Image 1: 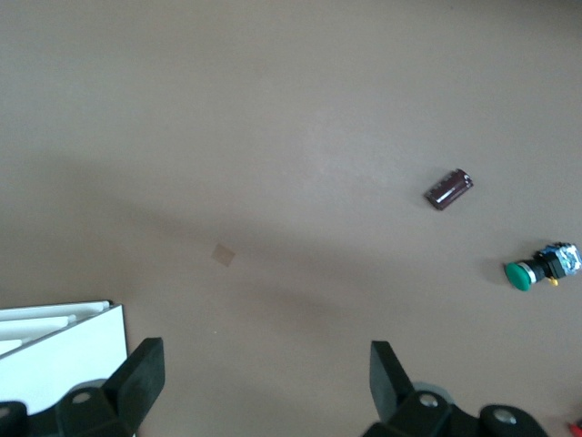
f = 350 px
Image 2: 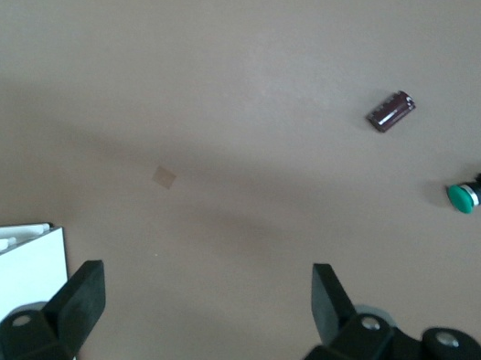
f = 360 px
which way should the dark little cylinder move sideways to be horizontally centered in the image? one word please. left
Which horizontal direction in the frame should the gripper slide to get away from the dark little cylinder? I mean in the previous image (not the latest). left
